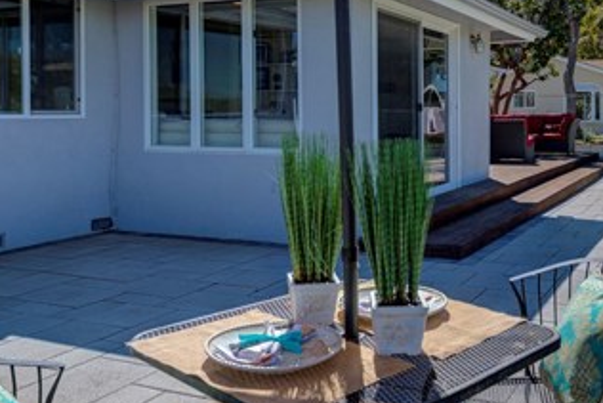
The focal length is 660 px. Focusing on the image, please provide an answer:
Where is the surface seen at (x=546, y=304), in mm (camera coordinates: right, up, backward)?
(1656, -706, -4335)

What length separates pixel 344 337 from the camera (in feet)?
6.14

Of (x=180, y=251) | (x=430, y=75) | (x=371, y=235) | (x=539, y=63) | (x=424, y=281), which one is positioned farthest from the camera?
(x=539, y=63)

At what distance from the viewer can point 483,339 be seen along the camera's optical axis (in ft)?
5.91

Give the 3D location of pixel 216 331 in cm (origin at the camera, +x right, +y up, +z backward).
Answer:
(-23, -36, -201)

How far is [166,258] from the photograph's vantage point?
6373 mm

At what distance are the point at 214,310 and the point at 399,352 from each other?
300cm

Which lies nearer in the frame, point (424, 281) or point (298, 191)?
point (298, 191)

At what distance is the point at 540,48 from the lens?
50.8ft

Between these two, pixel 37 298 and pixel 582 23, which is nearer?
pixel 37 298

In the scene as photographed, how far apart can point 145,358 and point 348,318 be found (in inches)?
20.6

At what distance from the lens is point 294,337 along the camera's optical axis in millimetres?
1783

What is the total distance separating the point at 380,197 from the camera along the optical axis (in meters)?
1.61

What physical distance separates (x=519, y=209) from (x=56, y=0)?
5567 mm

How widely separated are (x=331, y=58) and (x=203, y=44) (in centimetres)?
155

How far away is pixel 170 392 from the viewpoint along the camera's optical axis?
3.44m

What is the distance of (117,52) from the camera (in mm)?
7705

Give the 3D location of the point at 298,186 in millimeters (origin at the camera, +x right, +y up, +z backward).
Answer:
(-2, 43, -1813)

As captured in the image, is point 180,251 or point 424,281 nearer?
point 424,281

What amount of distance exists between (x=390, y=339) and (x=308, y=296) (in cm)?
29

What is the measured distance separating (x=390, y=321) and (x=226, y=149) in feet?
18.0

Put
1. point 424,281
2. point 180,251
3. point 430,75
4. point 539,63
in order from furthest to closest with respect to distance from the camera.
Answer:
1. point 539,63
2. point 430,75
3. point 180,251
4. point 424,281

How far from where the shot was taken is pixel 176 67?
7.37 meters
